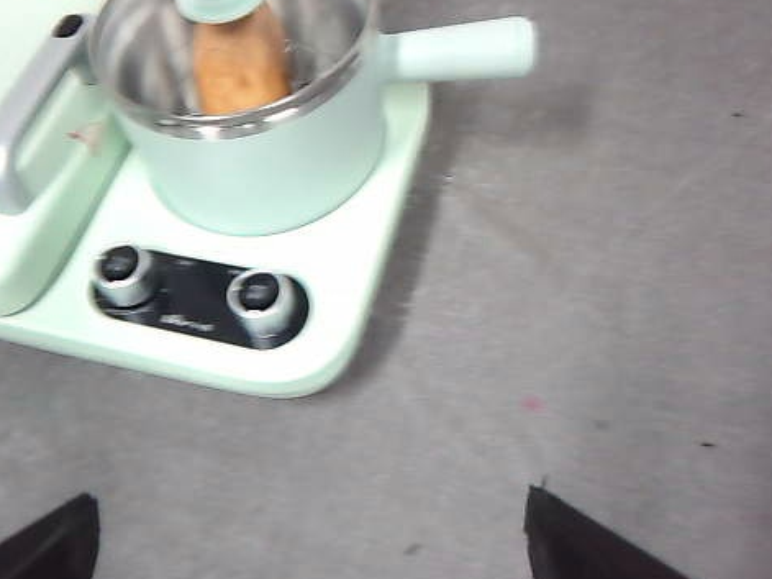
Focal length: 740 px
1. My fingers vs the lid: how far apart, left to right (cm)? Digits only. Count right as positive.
-5.5
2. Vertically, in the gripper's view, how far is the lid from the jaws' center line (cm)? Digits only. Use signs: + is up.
9.0
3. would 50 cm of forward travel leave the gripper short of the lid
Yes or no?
No
